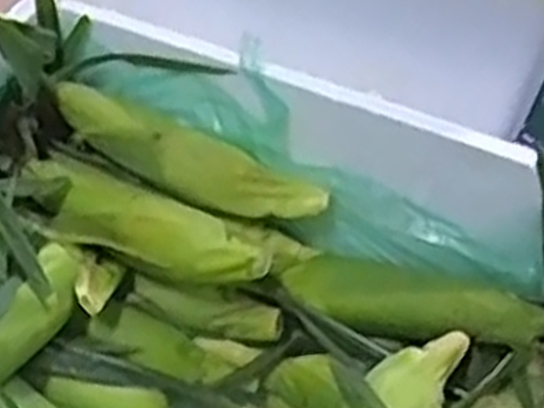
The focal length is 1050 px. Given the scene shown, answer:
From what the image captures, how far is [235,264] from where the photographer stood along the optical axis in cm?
85.6

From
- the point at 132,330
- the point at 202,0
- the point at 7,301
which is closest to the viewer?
the point at 7,301

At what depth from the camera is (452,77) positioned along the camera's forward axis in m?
0.96

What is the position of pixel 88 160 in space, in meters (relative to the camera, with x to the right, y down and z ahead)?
(-0.164, -0.039, 0.933)

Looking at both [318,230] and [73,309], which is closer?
[73,309]

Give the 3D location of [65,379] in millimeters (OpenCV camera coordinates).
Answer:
(-168, 143, 846)

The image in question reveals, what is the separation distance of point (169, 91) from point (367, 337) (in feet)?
0.90

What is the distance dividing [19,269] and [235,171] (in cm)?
20.8

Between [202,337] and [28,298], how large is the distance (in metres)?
0.18

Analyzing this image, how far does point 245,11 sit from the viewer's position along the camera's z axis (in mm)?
968

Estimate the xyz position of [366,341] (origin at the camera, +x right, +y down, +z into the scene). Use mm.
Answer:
(78, 115, 898)

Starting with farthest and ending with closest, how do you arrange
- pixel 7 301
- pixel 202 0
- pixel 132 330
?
pixel 202 0 → pixel 132 330 → pixel 7 301

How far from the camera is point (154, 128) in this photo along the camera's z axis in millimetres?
897

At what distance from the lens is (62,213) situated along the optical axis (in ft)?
2.97

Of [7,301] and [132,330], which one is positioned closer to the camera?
[7,301]

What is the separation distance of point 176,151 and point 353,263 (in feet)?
0.60

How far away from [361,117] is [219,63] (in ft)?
0.43

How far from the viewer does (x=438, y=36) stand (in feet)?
2.98

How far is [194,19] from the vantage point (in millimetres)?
1004

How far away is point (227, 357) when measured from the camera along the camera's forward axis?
93.2cm

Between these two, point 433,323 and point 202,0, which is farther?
point 202,0

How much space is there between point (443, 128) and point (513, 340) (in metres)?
0.18

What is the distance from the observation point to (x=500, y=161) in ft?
2.71
